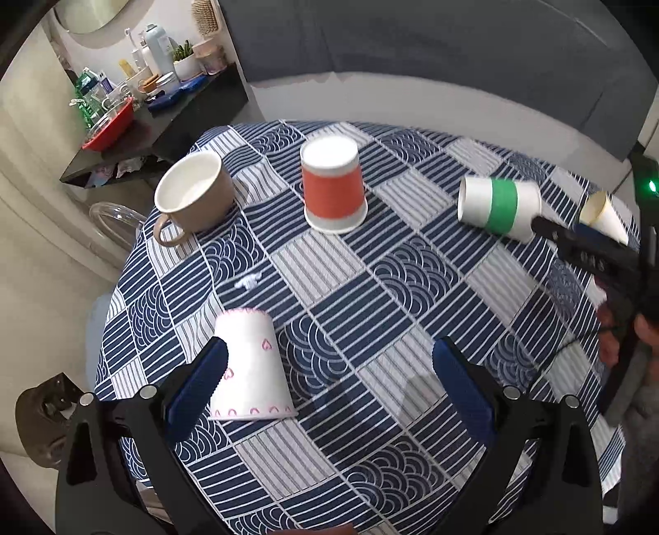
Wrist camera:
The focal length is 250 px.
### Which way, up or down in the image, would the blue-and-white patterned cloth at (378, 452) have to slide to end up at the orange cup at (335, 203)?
up

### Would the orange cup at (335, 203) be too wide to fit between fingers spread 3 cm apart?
yes

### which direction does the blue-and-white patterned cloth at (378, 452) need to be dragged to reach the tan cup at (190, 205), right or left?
left

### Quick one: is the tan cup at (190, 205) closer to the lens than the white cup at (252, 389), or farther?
farther

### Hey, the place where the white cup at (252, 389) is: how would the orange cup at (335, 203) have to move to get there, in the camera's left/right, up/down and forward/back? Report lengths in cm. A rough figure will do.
left: 6, down: 15 and back: 8

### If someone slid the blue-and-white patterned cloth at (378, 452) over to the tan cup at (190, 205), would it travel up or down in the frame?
up

